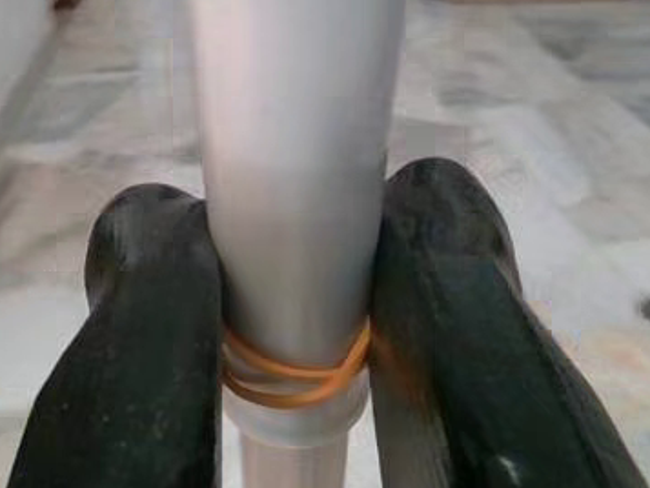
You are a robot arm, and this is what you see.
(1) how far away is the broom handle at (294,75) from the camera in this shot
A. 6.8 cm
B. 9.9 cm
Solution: A.
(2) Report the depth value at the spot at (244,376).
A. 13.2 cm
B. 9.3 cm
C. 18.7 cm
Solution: B.
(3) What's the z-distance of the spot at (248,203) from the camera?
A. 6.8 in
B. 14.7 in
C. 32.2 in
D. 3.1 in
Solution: D.
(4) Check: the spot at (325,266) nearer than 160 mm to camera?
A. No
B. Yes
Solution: B.
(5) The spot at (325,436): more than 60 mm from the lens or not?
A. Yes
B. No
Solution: A.
